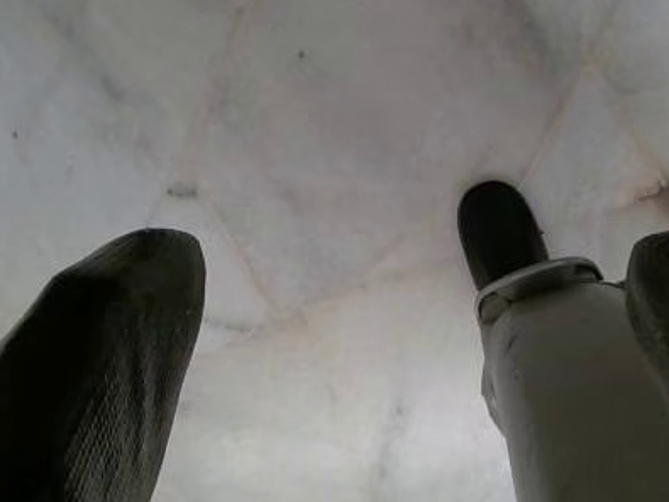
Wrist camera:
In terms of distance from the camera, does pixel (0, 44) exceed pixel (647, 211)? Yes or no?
Yes.
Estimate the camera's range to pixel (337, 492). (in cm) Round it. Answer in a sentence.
Along the camera's viewing axis, pixel (337, 492) is 68 cm out.
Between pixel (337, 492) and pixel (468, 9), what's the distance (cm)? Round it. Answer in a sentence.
The Euclidean distance from pixel (337, 492) to pixel (468, 9) measures 47 cm.
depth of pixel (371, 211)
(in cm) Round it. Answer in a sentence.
The camera is separated from pixel (371, 211) by 64 cm.
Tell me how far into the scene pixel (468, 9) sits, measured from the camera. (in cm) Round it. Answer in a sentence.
In camera coordinates, pixel (468, 9) has a depth of 60 cm.
